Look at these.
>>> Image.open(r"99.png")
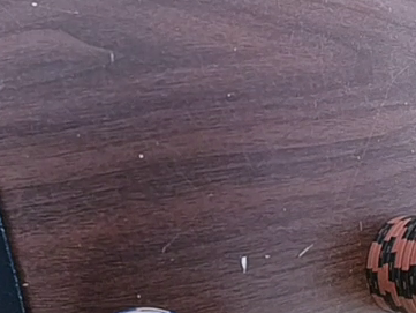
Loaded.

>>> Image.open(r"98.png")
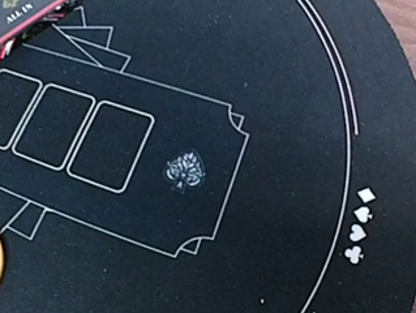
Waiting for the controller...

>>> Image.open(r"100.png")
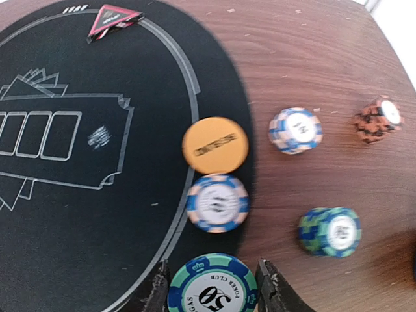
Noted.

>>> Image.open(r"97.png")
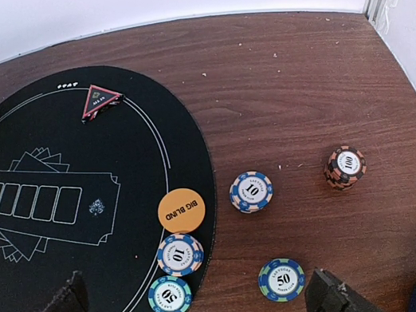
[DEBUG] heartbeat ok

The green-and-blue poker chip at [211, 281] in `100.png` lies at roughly 8.3 centimeters from the camera.
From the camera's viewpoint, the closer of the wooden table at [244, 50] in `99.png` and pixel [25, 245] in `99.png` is pixel [25, 245] in `99.png`.
